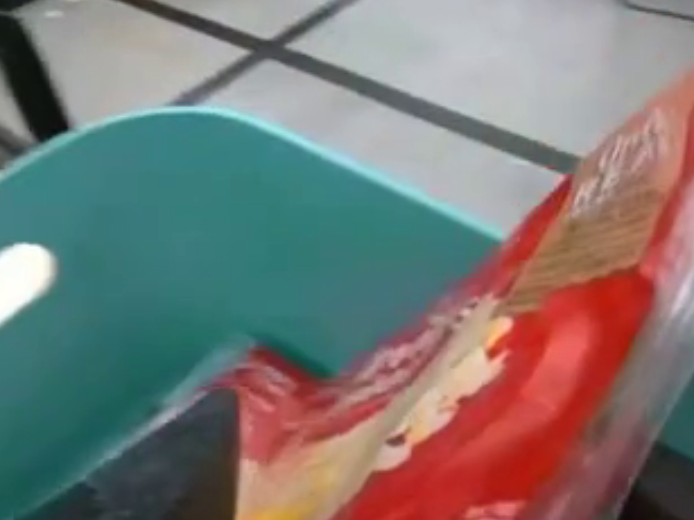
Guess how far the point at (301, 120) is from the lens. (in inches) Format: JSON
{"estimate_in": 68.6}
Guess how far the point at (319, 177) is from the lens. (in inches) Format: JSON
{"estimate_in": 7.9}
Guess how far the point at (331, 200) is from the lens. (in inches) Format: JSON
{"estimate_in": 8.0}
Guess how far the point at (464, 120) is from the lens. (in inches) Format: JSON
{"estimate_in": 66.8}
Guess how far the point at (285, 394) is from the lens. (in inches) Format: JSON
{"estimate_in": 9.4}
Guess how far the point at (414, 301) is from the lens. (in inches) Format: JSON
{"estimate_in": 8.1}
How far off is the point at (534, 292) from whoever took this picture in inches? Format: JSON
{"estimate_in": 3.5}
